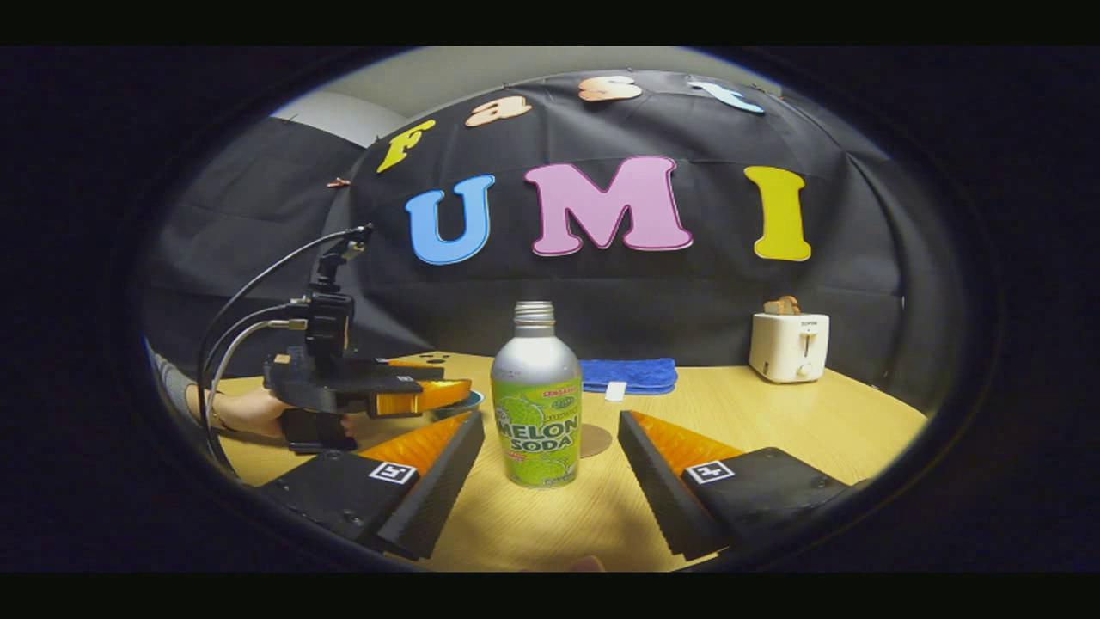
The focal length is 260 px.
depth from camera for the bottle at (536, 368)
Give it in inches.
6.6 in
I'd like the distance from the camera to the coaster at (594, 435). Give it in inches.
11.1 in
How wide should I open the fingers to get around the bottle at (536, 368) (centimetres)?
6.3 cm
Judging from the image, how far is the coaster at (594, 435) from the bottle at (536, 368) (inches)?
6.8 in
